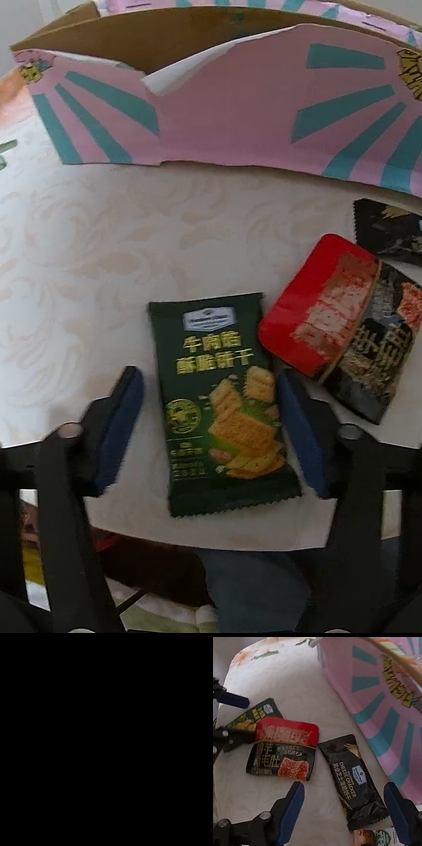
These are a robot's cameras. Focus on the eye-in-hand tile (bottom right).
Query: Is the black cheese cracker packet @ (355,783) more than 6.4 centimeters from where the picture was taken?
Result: Yes
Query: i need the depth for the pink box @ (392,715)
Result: 11.3 centimeters
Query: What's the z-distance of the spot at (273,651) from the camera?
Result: 33.0 centimeters
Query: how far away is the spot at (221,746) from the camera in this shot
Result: 13.4 centimeters
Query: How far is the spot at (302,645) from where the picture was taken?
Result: 32.7 centimeters
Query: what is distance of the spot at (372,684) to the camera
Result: 12.3 centimeters
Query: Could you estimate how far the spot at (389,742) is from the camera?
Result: 13.2 centimeters
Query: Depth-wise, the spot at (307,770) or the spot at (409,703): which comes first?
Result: The spot at (409,703)
